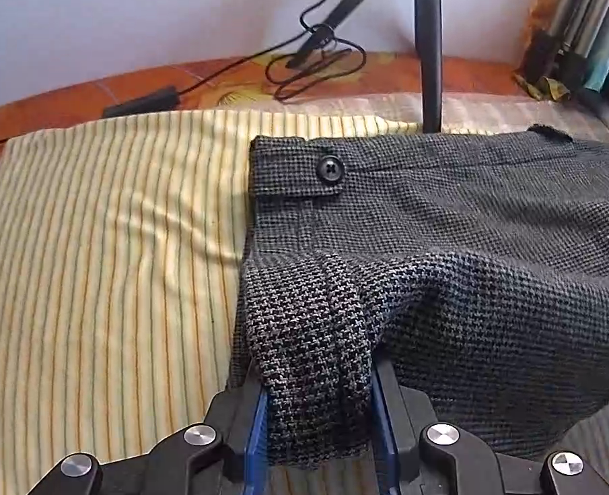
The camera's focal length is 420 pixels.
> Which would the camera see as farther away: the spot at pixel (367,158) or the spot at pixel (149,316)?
The spot at pixel (367,158)
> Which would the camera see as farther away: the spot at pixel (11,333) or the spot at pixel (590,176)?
The spot at pixel (590,176)
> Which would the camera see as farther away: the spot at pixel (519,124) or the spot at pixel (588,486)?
The spot at pixel (519,124)
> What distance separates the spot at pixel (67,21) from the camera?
Roughly 11.2 in
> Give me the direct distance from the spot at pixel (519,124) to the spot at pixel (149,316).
Roughly 14.5 in
